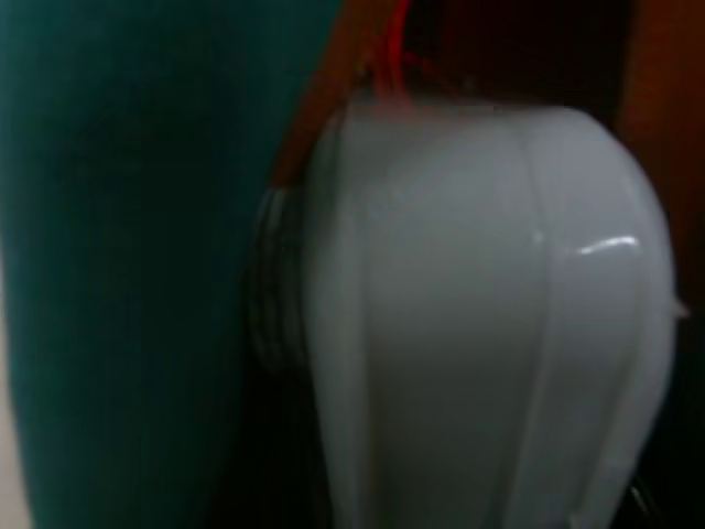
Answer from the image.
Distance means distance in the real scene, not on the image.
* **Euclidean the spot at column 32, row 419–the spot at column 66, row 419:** 5 mm
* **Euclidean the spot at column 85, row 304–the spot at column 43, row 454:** 28 mm
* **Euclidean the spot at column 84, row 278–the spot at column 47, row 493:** 40 mm
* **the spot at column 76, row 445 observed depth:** 75 mm
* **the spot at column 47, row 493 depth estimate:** 76 mm
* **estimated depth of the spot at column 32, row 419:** 72 mm
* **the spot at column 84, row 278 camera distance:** 71 mm
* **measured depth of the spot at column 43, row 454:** 74 mm
